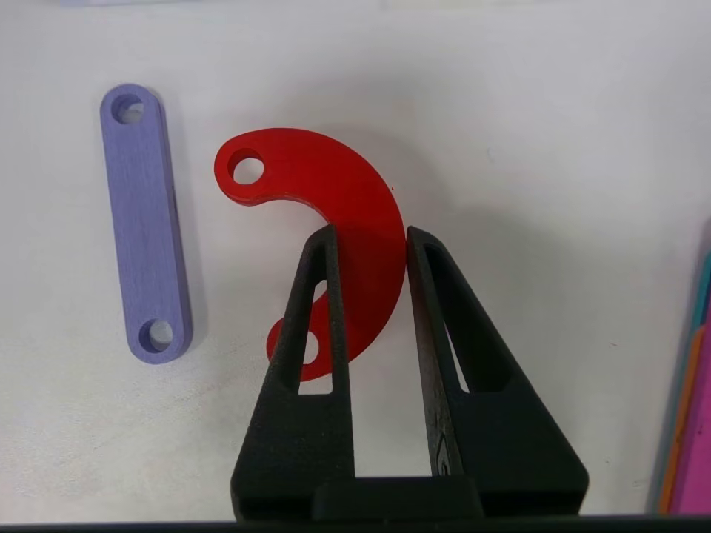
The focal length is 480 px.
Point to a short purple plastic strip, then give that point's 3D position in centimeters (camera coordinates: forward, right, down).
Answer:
(145, 223), at (14.2, -6.3, -1.3)

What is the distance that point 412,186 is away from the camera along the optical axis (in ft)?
0.499

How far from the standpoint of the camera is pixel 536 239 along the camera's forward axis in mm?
150

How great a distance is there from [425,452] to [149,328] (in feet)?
0.301

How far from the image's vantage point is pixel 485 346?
0.091m

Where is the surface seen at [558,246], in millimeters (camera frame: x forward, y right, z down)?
(150, 63, -6)

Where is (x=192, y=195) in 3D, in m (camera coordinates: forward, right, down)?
(0.153, -0.053, -0.023)

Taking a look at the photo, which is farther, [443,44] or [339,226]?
[443,44]

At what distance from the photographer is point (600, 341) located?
0.480ft

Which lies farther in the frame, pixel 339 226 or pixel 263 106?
pixel 263 106

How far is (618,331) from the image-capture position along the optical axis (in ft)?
0.481

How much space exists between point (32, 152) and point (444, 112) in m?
0.137

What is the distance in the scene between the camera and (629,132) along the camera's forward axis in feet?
0.503

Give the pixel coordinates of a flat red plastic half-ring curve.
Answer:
(345,223)

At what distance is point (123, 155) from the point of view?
0.144m

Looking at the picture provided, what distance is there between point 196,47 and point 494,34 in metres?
0.099

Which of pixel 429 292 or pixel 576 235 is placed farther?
pixel 576 235

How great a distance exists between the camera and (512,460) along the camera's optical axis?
2.72 inches
